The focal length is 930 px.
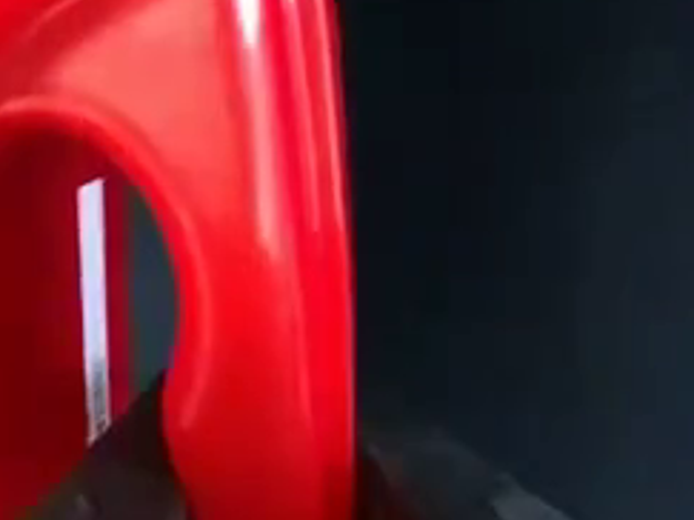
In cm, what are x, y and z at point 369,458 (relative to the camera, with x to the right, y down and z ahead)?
(0.2, 1.7, 8.3)

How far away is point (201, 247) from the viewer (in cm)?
8.0

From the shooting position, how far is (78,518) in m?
0.07

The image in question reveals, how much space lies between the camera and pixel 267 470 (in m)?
0.08

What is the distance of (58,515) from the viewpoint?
0.07m

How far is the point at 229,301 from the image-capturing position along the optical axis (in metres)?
0.08

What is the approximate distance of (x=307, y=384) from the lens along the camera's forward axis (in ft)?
0.27

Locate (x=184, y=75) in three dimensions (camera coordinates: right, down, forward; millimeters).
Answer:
(-14, -16, 79)

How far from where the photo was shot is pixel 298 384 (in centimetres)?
8.0

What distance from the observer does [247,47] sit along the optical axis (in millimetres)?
77

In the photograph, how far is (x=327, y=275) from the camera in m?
0.08

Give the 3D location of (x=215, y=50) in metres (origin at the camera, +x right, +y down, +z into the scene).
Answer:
(-0.011, -0.018, 0.078)
